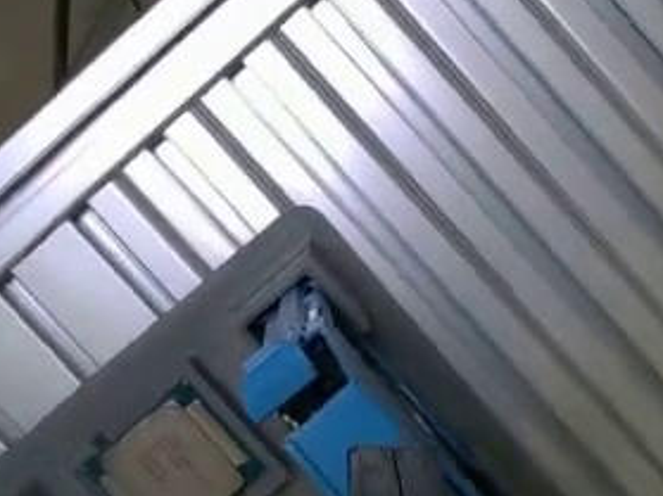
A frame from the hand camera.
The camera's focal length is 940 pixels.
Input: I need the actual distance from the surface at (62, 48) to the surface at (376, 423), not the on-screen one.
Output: about 1031 mm
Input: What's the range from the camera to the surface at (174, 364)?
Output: about 346 mm
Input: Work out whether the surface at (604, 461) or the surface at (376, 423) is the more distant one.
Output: the surface at (604, 461)
